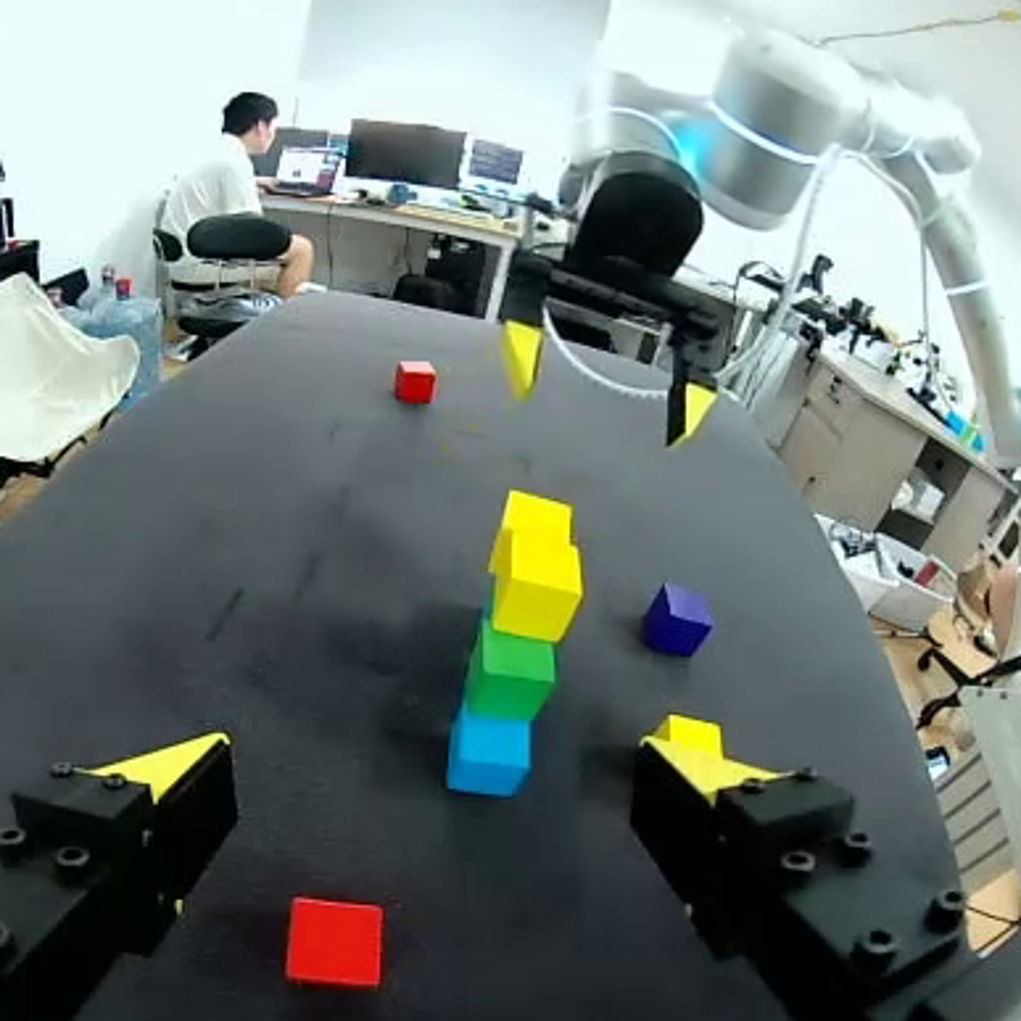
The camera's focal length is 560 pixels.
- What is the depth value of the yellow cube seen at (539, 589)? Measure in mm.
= 217
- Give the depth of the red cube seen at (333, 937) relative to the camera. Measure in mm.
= 149
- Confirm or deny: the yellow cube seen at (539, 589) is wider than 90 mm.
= no
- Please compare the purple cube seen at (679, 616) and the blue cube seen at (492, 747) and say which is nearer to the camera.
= blue cube
